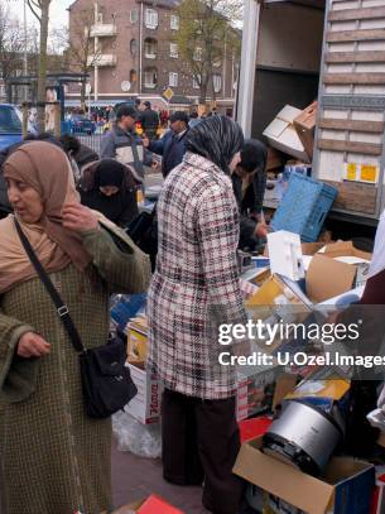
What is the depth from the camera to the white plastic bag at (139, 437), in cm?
390.8
